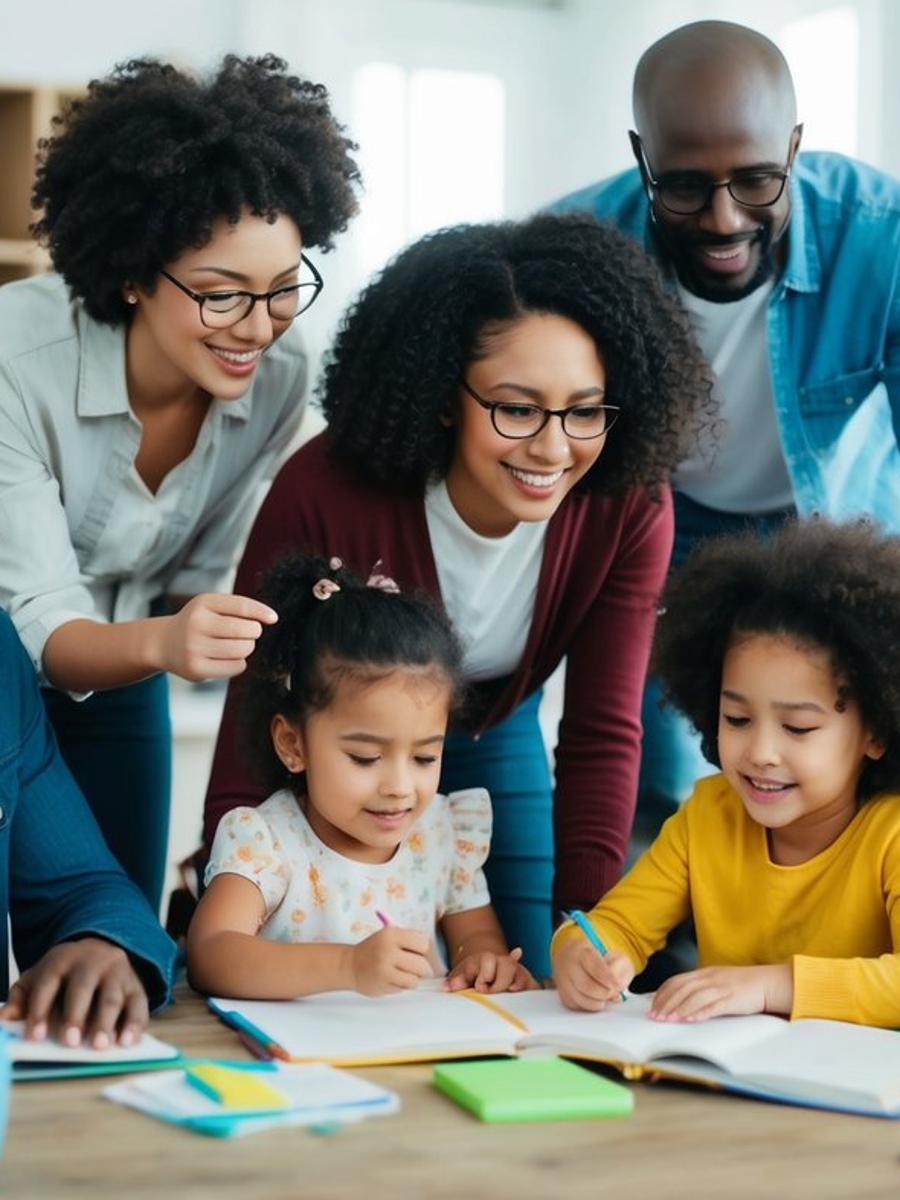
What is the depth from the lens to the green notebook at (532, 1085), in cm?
134.4
